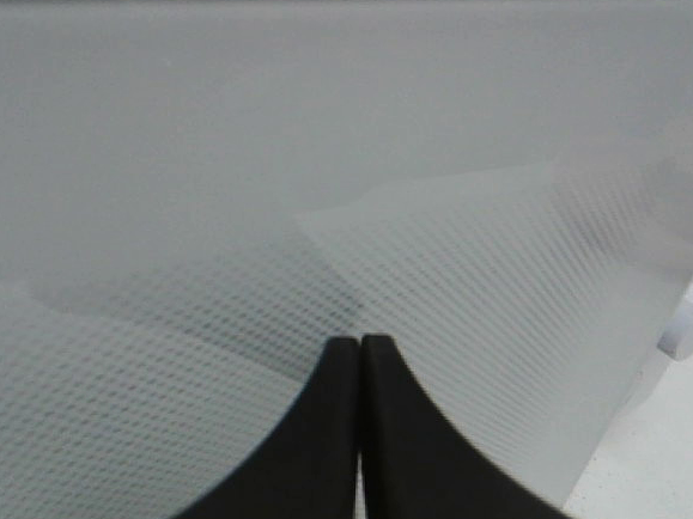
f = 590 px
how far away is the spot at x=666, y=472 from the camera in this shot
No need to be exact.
approx. 33cm
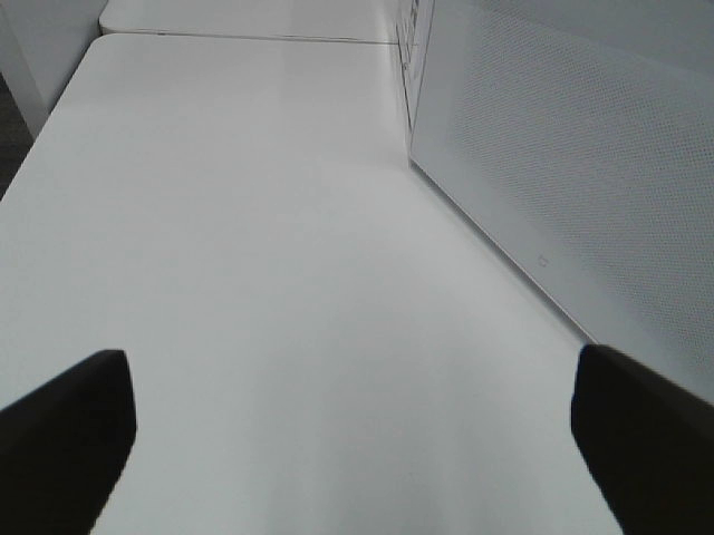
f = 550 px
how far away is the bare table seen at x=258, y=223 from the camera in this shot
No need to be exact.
approx. 47cm
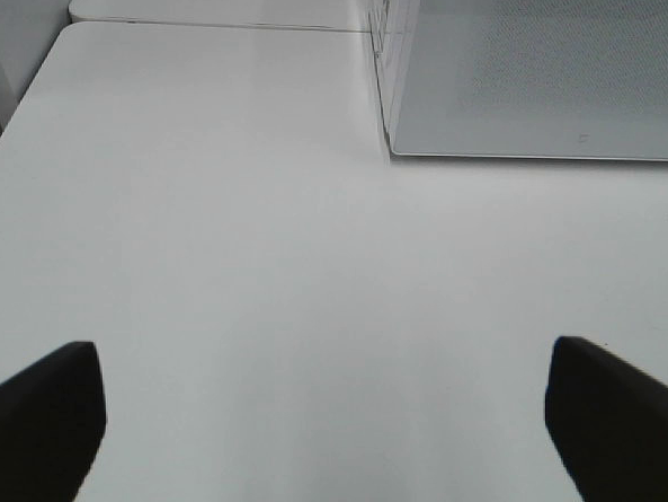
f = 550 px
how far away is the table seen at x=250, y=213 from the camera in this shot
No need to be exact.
approx. 47cm
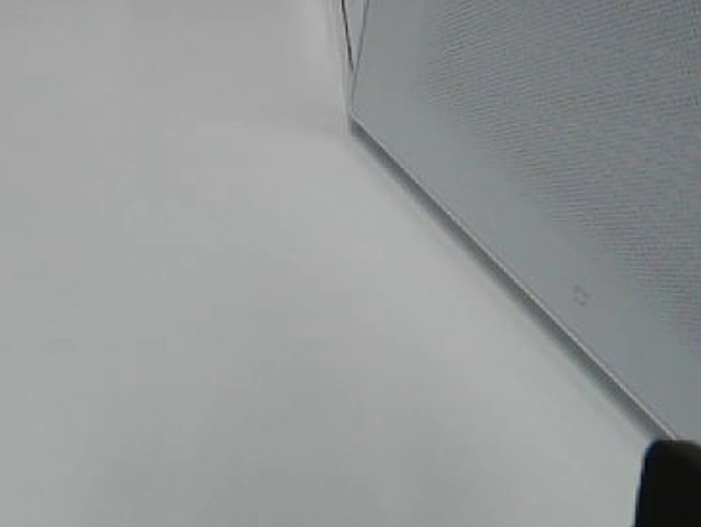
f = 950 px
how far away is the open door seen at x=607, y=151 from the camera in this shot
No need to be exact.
approx. 38cm
